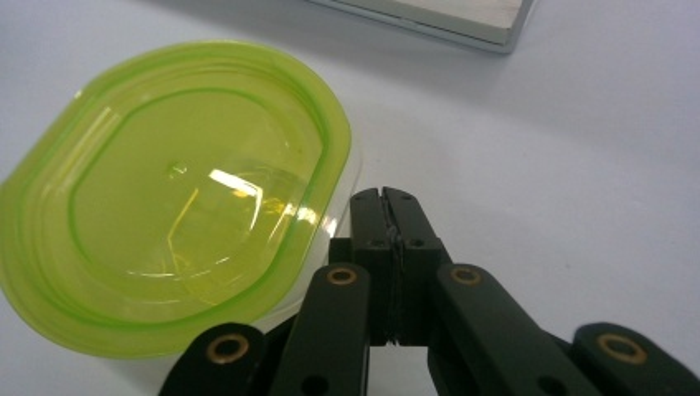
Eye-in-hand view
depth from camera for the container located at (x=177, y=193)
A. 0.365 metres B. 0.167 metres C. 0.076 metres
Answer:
B
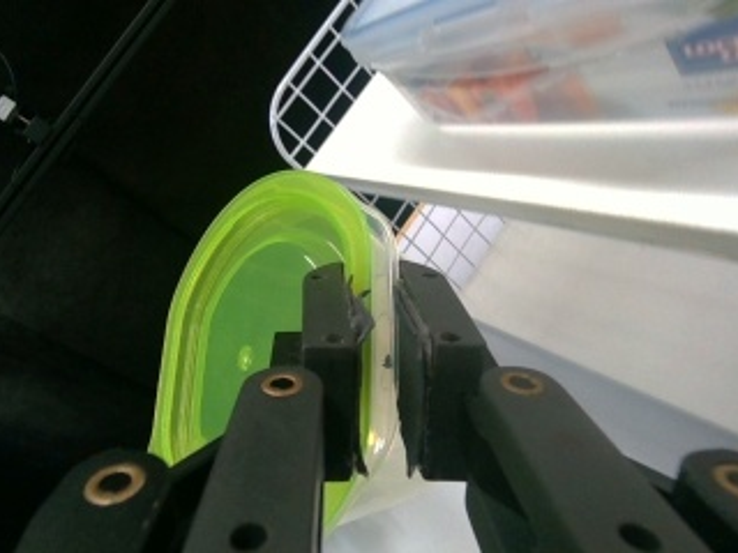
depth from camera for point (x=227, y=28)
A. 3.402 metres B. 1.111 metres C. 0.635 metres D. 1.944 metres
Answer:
B
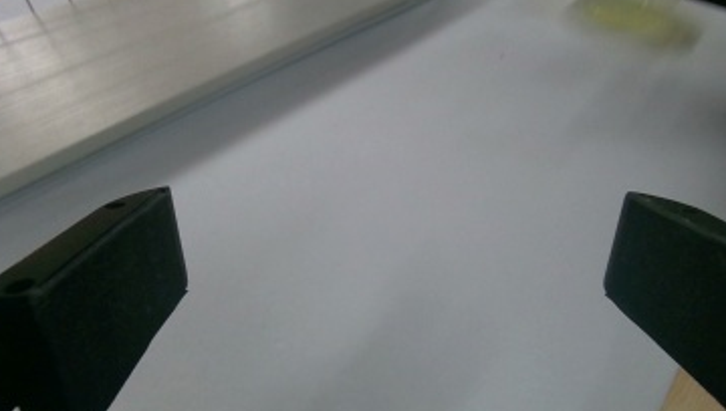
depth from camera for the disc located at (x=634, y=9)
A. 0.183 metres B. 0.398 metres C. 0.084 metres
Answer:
B
